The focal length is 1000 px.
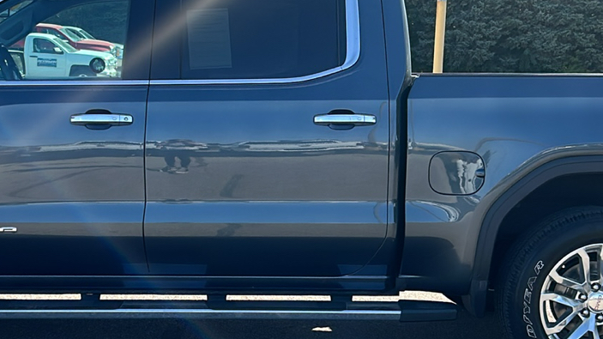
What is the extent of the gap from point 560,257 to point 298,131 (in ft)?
4.40

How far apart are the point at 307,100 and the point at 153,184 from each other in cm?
80

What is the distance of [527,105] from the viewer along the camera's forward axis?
4661 millimetres

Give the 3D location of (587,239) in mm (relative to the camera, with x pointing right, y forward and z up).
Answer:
(1308, 4740, -324)

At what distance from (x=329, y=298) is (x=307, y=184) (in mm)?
718

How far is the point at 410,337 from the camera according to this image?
5716mm

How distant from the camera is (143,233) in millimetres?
4576

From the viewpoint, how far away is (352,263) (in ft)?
15.6

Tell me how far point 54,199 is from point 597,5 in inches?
1308

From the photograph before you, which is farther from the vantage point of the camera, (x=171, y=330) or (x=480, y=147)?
(x=171, y=330)

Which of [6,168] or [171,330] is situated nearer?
[6,168]

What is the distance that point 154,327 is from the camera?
5659 mm

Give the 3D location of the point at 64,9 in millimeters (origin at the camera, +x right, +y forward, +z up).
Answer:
(-1145, 4747, 773)

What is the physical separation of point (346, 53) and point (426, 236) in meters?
0.93

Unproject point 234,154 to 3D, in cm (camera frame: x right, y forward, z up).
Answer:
(-31, 455, 7)

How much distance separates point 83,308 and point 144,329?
3.66 ft

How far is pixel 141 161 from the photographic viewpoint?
14.9 feet

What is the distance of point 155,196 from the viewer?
456cm

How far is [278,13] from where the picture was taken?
484cm

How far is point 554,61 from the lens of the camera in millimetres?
36109
